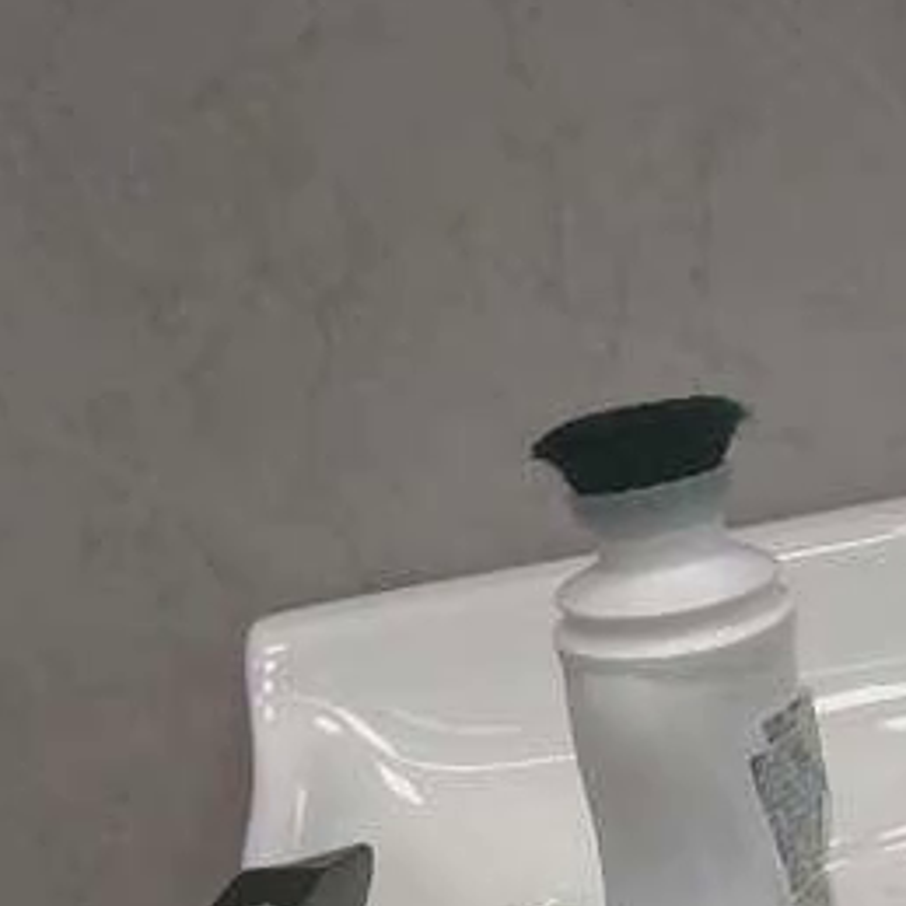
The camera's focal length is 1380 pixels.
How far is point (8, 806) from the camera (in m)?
0.414
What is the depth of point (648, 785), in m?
0.212
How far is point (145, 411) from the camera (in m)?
0.387
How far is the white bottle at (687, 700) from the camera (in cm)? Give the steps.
Real size ≈ 3.6 cm
Edge pixels: (573, 720), (801, 681)
Size in the image = √((801 - 573)² + (720 - 681)²) = 231 px
Distance = focal length × real size / size in the image = 1380 × 3.6 / 231 = 21.5 cm
